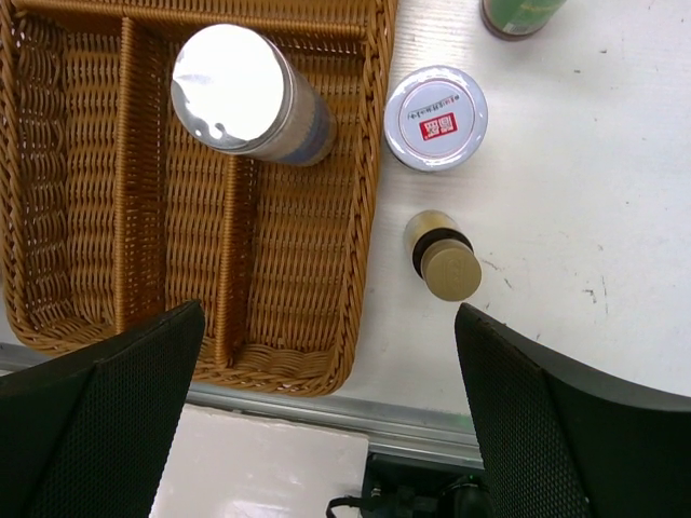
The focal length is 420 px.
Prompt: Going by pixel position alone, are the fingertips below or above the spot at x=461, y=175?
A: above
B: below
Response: B

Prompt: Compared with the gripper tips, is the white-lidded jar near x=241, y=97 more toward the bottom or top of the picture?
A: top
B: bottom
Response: A

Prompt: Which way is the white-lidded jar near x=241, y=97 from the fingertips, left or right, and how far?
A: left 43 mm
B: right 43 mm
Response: A

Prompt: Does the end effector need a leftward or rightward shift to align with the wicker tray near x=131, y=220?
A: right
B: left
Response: B

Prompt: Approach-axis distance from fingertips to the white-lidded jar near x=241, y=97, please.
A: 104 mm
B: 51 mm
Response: A

